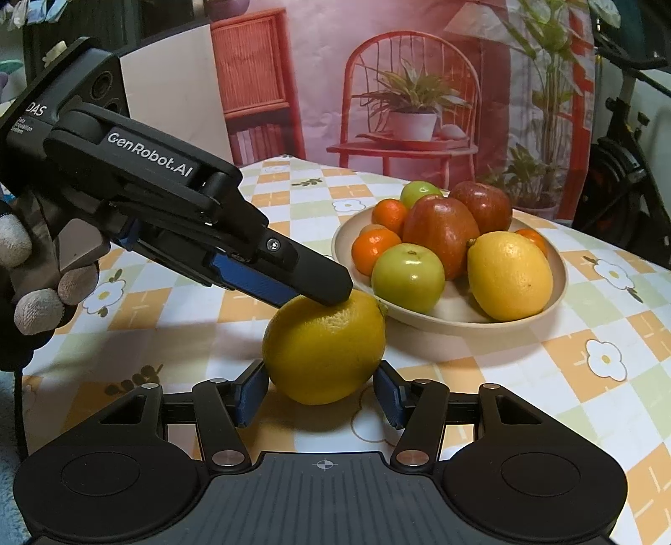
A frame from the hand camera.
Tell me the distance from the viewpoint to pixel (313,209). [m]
0.370 metres
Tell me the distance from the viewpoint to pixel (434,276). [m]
0.178 metres
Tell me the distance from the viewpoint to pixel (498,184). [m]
0.865 metres
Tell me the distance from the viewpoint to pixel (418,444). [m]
0.063 metres
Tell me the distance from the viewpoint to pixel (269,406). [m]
0.162 metres
